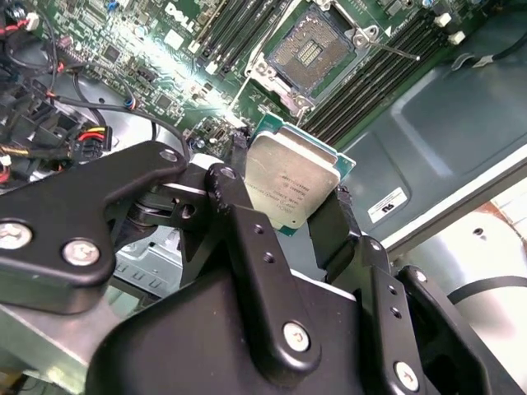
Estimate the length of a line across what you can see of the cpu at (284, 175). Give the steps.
Actual size ≈ 4.1 cm
Opposite edges: (247, 153), (323, 200)
Size in the image = √((323 - 247)² + (200 - 153)²) = 89 px
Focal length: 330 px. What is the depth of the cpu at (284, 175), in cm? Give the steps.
Depth = focal length × actual size / size in the image = 330 × 4.1 / 89 = 15.2 cm
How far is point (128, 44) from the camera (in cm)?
28.0
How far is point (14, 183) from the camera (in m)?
0.255
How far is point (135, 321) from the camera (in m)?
0.061
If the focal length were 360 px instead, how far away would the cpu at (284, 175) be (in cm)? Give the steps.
Depth = focal length × actual size / size in the image = 360 × 4.1 / 89 = 16.6 cm
